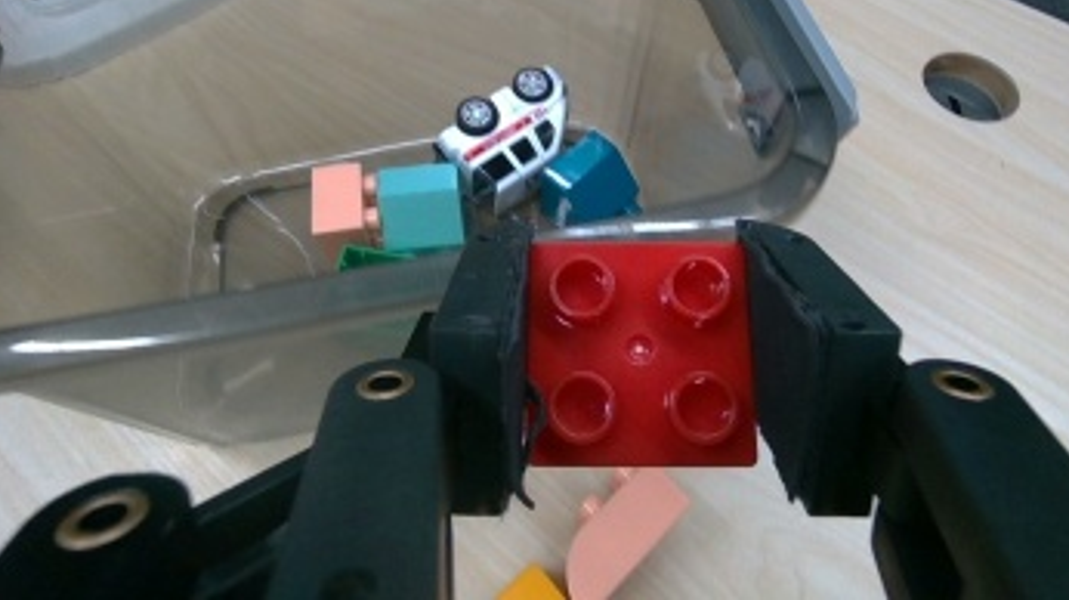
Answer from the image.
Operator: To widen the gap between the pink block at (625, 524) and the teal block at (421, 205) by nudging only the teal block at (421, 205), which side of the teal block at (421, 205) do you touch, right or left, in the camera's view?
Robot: right
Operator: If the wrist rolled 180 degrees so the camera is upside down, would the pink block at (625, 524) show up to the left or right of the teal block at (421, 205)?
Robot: left
